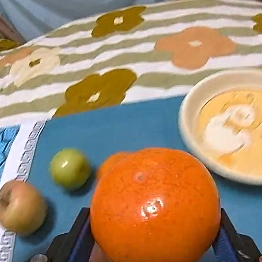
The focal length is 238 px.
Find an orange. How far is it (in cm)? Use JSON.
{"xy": [155, 212], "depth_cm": 8.5}
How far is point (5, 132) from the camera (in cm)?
42.4
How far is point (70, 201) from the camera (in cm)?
30.2
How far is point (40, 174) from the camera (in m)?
0.340
